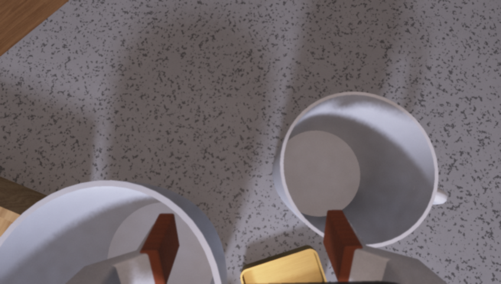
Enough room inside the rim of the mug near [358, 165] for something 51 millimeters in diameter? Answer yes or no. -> Yes
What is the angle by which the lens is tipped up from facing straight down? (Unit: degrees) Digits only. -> 10
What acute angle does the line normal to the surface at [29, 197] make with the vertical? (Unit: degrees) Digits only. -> 90
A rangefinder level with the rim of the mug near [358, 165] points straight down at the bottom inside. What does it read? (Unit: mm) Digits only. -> 105
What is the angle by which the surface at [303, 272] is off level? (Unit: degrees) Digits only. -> 0
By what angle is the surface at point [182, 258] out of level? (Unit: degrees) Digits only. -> 0
